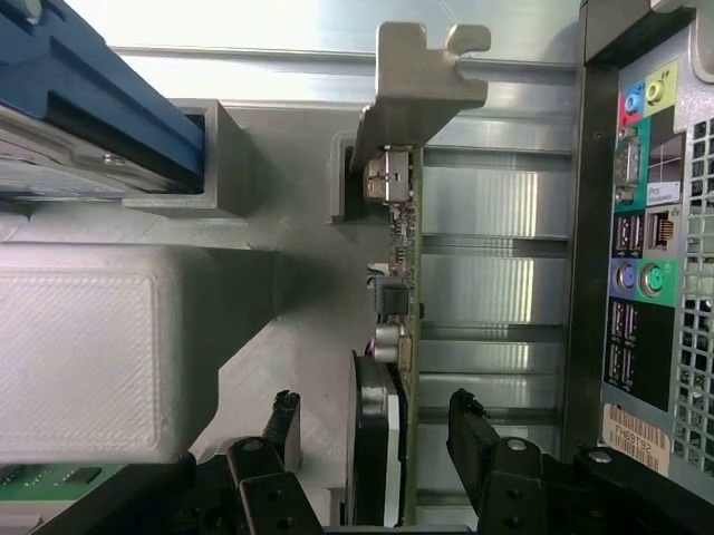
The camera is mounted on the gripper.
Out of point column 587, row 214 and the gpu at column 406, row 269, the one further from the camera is point column 587, row 214.
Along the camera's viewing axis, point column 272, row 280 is 19 centimeters out.
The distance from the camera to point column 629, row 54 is 17 centimeters.
